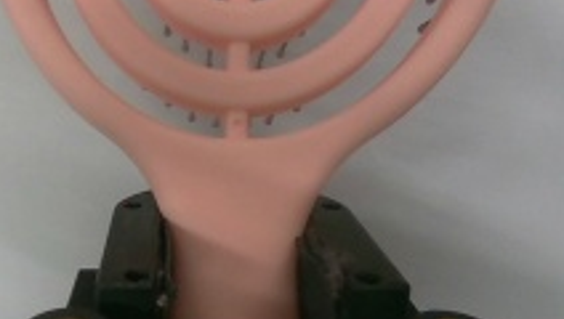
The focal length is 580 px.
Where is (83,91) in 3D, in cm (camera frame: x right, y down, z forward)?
(-2.9, -1.0, 8.3)

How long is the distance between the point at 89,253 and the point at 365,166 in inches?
2.78

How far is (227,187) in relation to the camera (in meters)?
0.08

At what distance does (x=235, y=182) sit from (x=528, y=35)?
0.361ft

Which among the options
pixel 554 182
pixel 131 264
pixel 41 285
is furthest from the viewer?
pixel 554 182

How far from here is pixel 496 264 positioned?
0.14m

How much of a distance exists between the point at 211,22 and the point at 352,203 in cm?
7.5

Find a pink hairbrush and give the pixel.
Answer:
(246, 51)

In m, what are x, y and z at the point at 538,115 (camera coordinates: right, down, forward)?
(0.061, -0.010, 0.157)

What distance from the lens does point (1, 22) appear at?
0.14m

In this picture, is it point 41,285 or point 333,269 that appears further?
point 41,285

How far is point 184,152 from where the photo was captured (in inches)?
3.23

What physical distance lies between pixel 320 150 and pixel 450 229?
0.07m

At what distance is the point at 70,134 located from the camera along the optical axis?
14.0 centimetres

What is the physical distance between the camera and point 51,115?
14.1 cm

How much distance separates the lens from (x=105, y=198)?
0.14 metres

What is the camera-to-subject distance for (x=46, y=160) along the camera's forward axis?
137mm

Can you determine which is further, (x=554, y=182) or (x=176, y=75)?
(x=554, y=182)
